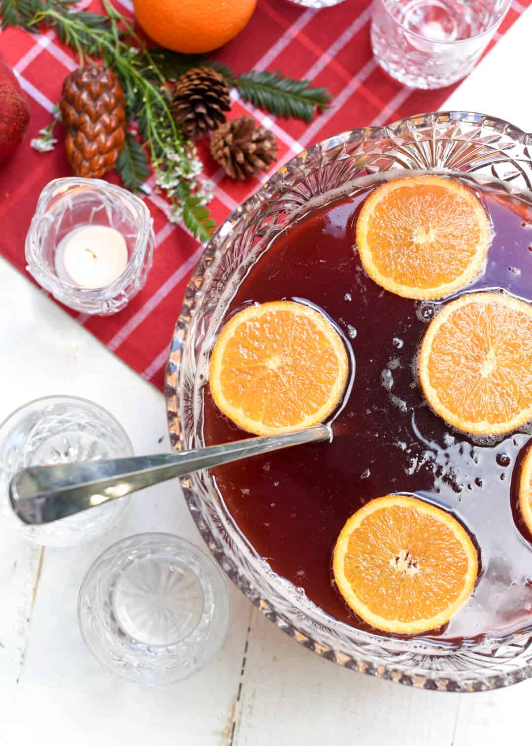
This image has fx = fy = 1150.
Operator: The orange slice located at (x=404, y=564) — depth in mm?
Robot: Somewhere near 594 mm.
Operator: Estimate the distance from the camera to the evergreen sprig located at (x=281, y=94). Use mm.
Robot: The camera is 649 mm from the evergreen sprig located at (x=281, y=94).
Operator: Report the depth value at point (x=179, y=93). Use mm.
Robot: Looks like 636 mm.
Operator: how far away is the pine cone located at (x=92, y=120) from the camera in this shot
Use mm.
Robot: Roughly 625 mm from the viewpoint.
Operator: how far is it the evergreen sprig located at (x=281, y=94) to the white tealight candle located at (x=91, y=256)
Use mm.
Robot: About 141 mm, straight-line.
Operator: Has the white tealight candle got more than 1400 mm of space between it and the camera? Reply YES or NO.
Robot: NO
